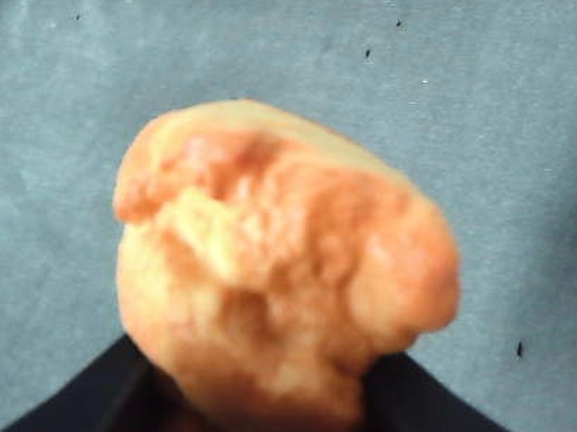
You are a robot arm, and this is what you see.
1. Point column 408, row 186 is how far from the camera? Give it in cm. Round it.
~9 cm.
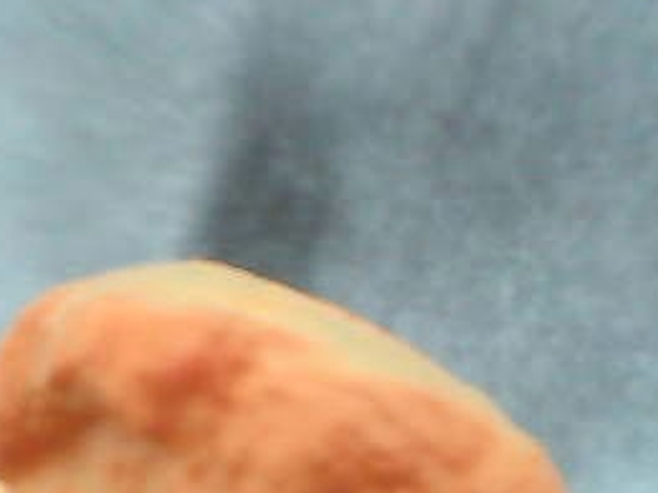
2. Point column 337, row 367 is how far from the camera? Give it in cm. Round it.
~8 cm.
